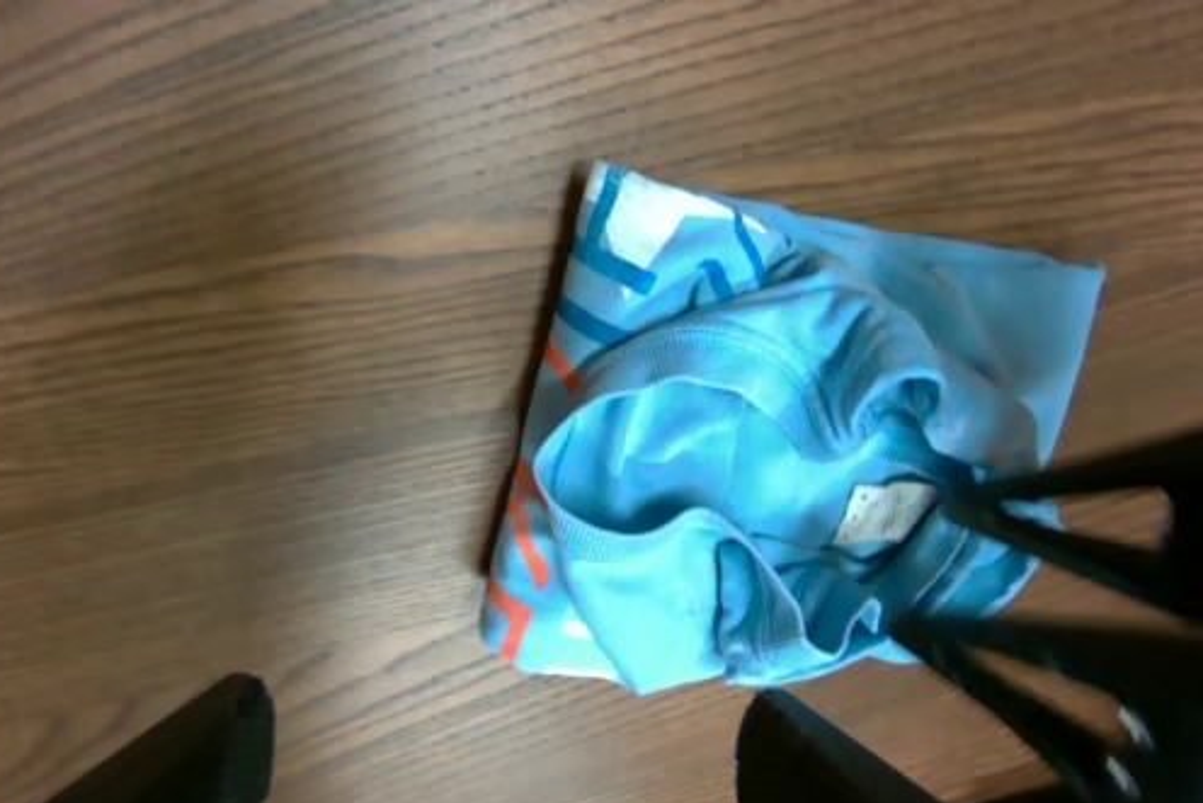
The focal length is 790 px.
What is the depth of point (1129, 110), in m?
0.312
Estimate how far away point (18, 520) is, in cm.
29.2
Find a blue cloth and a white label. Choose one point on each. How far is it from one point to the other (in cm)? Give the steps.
Blue cloth: at (796, 360), depth ≈ 26.0 cm
White label: at (888, 505), depth ≈ 29.9 cm
Difference across the image ≈ 7.2 cm
Depth difference = 29.9 - 26.0 = 3.9 cm
Distance = √(difference across the image² + depth difference²) = √(7.2² + 3.9²) = 8.2 cm
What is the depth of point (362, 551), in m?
0.321
